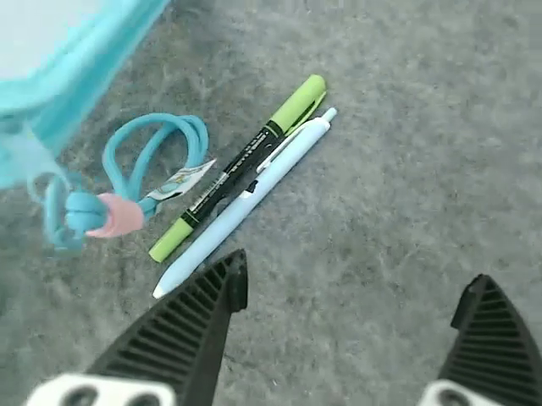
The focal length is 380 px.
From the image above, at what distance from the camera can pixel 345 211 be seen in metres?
0.222

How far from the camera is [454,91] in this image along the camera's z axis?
0.240m

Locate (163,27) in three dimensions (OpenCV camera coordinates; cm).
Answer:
(-7.2, -11.1, 24.2)

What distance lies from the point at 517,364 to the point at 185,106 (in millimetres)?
206

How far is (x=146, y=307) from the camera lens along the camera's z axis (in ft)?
0.681

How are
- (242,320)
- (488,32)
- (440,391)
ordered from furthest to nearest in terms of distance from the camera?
(488,32)
(242,320)
(440,391)

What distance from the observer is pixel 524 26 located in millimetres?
251

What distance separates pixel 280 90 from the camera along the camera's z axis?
23.6 centimetres

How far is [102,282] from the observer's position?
0.209 metres

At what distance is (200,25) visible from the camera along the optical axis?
0.800ft

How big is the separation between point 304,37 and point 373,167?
0.311ft

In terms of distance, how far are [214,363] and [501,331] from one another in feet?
0.236

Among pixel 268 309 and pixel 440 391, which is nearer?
pixel 440 391

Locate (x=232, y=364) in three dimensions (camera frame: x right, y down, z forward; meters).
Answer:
(-0.024, 0.085, 0.202)

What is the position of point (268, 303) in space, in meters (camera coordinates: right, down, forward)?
(-0.006, 0.055, 0.209)

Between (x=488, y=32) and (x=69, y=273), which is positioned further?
(x=488, y=32)

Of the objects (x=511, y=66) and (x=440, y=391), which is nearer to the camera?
(x=440, y=391)

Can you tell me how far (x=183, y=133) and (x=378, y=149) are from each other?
0.377ft

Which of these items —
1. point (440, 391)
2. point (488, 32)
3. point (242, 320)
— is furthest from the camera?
point (488, 32)

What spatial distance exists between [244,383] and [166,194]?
0.107 metres

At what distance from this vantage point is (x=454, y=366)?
85 mm

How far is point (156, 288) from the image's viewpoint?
20.6cm

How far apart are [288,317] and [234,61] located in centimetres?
15.8
